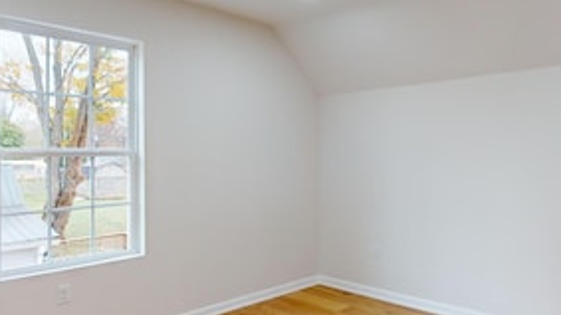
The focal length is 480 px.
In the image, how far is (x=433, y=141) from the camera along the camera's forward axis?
382cm

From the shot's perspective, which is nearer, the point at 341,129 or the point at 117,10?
the point at 117,10

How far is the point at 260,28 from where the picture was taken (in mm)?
4186

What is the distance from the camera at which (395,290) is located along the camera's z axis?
401 centimetres

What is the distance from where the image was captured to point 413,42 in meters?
3.58

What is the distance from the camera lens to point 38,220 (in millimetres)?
3088

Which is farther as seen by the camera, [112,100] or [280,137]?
[280,137]

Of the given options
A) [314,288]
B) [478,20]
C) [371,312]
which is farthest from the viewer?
[314,288]

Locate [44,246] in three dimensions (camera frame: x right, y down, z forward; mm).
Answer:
(-1435, 568, 3108)

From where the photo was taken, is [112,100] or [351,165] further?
[351,165]

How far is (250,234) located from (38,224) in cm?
160

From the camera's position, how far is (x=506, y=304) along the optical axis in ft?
10.8

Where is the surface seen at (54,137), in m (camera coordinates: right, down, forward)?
(-1.38, -0.11, 3.17)

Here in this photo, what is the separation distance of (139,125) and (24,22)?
884mm

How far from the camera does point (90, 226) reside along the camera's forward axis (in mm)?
3298

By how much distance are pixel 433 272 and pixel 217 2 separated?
8.72 feet

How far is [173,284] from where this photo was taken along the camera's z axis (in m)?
3.56

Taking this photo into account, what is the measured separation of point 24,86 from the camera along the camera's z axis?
10.1 ft

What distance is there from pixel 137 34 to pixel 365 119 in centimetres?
199

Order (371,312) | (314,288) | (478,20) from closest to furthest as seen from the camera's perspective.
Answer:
(478,20) < (371,312) < (314,288)

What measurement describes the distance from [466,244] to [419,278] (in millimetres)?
528

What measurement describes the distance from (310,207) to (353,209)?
1.49 feet

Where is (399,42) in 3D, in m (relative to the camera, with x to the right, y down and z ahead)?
(0.92, -0.86, 3.65)
